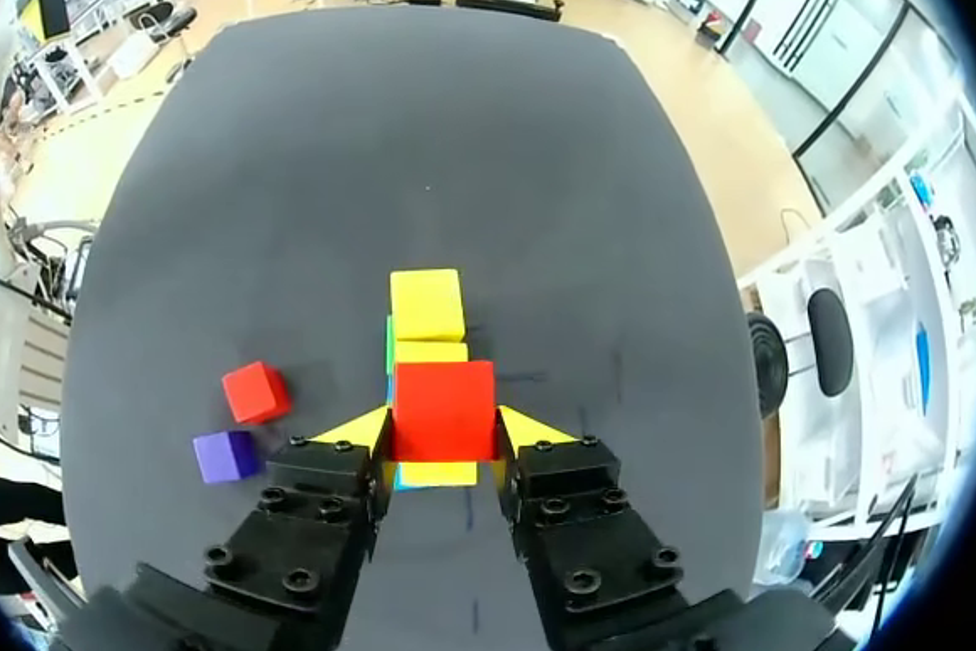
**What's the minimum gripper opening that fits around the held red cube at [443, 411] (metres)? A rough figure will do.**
~0.03 metres

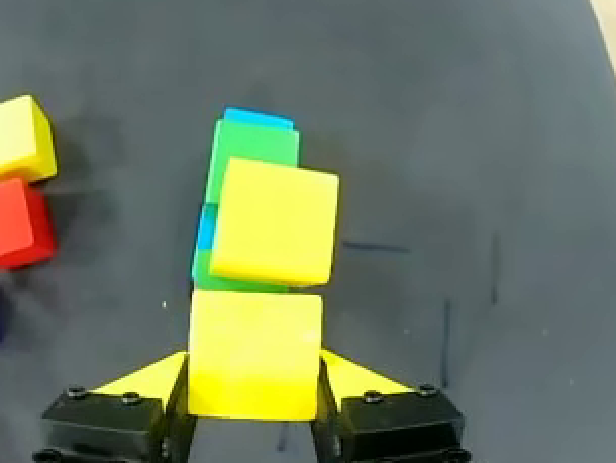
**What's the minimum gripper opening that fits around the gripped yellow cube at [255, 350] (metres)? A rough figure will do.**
~0.03 metres

